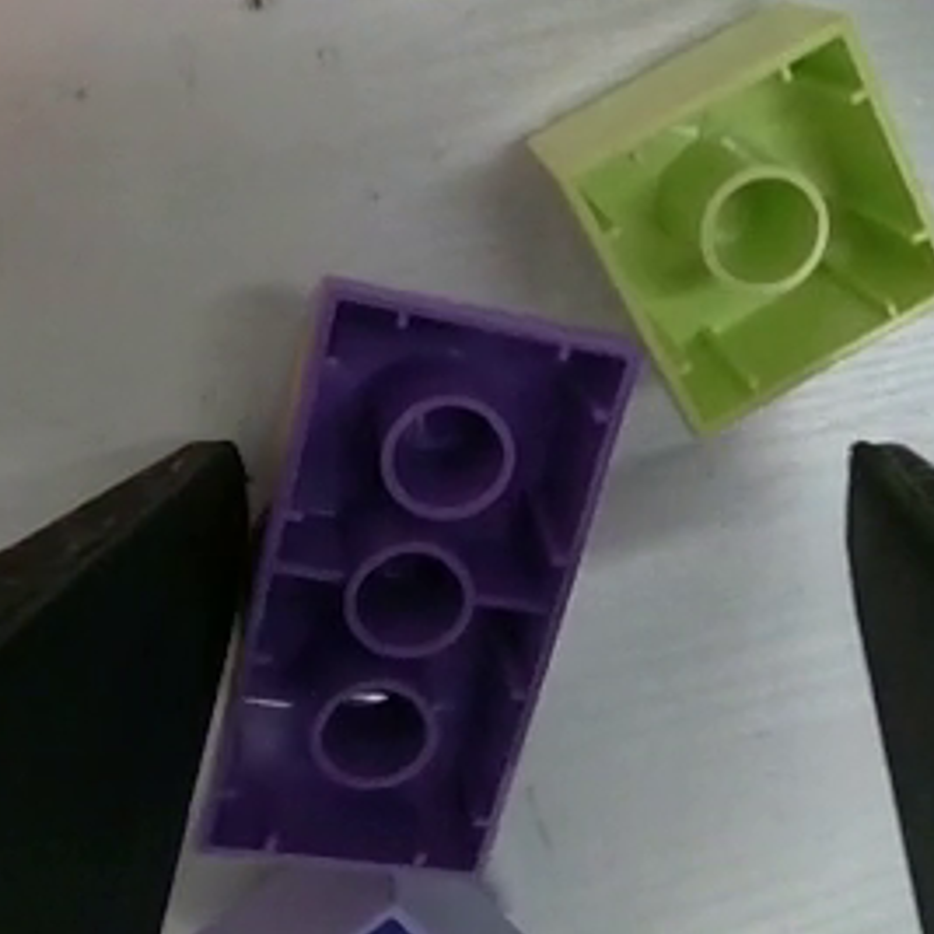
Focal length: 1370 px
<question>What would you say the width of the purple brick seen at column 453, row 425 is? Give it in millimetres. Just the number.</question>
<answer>30</answer>
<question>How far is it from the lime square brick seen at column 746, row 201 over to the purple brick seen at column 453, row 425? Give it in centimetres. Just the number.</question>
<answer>3.7</answer>
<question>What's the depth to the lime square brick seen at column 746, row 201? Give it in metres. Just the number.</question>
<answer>0.138</answer>
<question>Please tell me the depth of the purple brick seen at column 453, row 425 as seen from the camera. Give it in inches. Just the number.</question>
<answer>5.4</answer>
